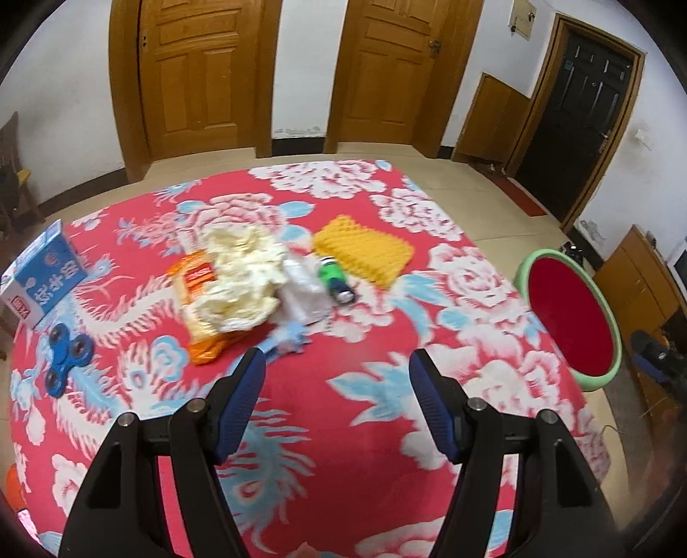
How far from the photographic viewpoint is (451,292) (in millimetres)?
234

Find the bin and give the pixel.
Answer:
(601, 301)

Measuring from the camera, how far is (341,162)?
377 millimetres

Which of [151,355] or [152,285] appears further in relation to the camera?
[152,285]

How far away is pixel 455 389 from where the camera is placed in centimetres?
8.3

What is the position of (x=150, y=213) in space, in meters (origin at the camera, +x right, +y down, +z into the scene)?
(-0.232, -0.086, 0.254)

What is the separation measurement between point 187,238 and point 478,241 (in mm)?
1380

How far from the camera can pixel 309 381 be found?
0.167 meters

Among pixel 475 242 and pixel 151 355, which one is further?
pixel 475 242

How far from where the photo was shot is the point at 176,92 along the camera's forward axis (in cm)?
110.5

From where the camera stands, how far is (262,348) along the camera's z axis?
6.26 inches

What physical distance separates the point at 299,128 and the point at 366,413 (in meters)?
1.699

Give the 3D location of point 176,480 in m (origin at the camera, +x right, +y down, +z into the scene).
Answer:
(-0.040, 0.048, 0.041)

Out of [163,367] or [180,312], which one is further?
[180,312]

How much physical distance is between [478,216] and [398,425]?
1619mm

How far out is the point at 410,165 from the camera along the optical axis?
1.730m

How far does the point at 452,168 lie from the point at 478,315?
6.791 ft

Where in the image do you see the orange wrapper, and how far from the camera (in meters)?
(202, 344), 0.156 meters

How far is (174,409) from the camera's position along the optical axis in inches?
5.35
